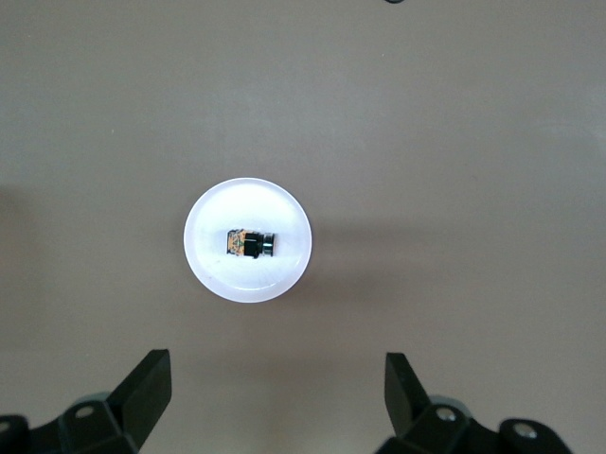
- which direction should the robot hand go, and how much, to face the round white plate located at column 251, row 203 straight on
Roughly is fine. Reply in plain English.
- Move 6 cm to the left and 5 cm up to align with the round white plate.
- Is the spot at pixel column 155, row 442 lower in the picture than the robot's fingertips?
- Yes.
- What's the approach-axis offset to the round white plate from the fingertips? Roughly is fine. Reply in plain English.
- Something like 38 cm.
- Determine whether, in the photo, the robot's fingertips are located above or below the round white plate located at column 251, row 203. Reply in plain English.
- In the photo, the robot's fingertips are below the round white plate located at column 251, row 203.
